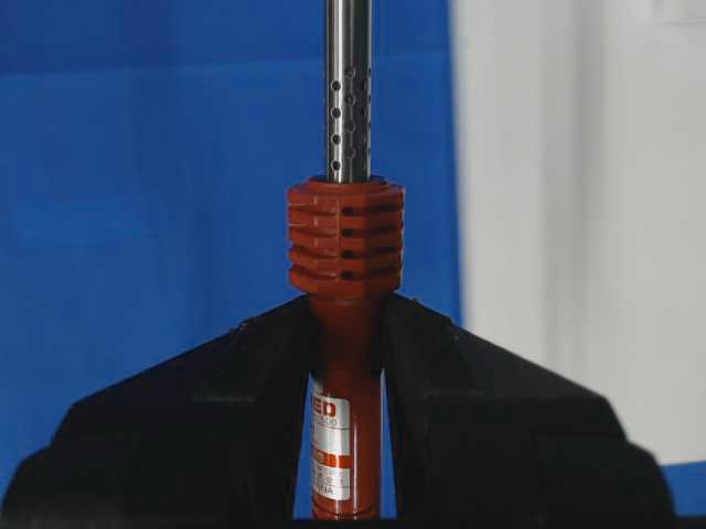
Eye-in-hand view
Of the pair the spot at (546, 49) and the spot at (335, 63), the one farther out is the spot at (546, 49).
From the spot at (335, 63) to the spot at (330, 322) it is five centimetres.
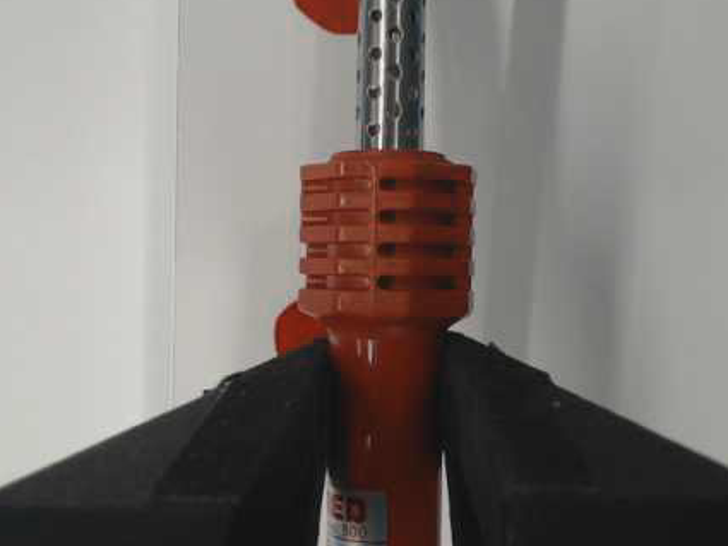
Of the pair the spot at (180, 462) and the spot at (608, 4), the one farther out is the spot at (608, 4).
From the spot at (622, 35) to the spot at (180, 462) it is fourteen centimetres.
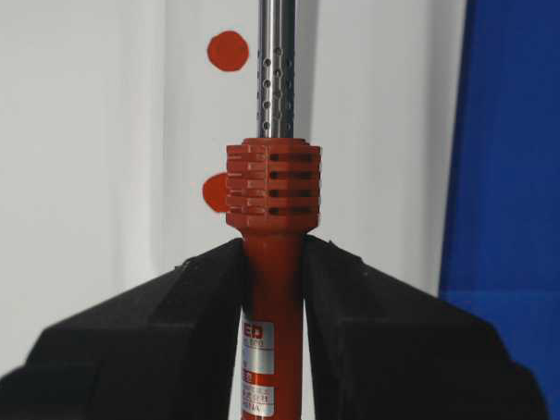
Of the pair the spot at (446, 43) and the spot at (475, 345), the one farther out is the spot at (446, 43).
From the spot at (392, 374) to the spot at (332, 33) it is twenty-two centimetres.
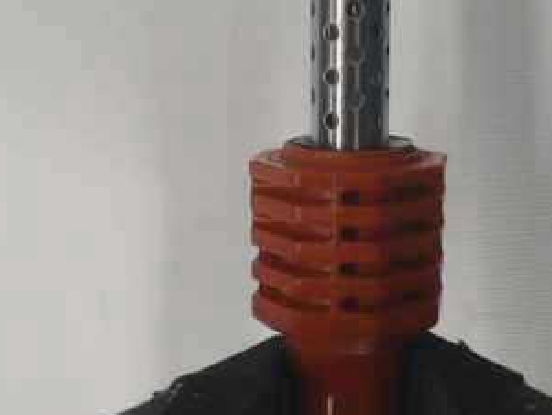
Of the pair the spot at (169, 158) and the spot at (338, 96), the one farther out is the spot at (169, 158).
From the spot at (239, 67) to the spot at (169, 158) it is two centimetres.
